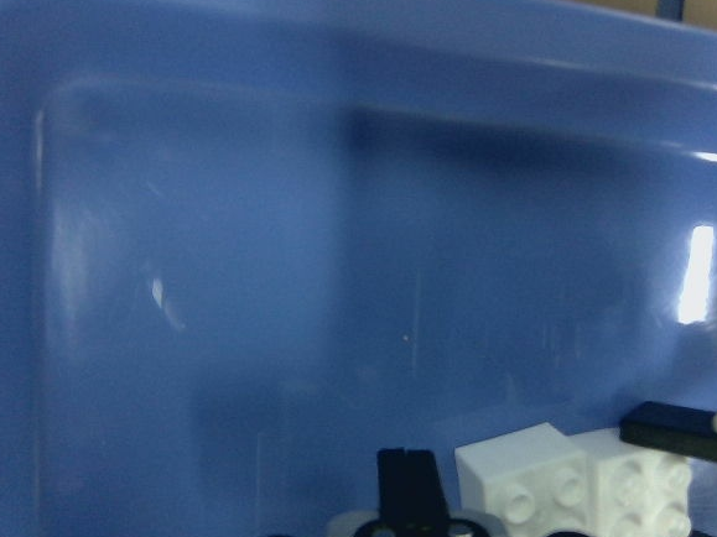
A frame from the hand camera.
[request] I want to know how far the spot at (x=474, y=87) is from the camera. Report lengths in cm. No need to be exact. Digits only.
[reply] 15
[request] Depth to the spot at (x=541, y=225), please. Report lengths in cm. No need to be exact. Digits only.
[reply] 17
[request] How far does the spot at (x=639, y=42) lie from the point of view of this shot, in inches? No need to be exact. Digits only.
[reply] 5
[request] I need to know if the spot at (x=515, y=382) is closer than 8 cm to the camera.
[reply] no
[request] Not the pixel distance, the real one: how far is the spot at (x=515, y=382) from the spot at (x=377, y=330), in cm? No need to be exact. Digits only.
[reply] 5
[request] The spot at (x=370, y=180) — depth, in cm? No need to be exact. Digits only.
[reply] 16
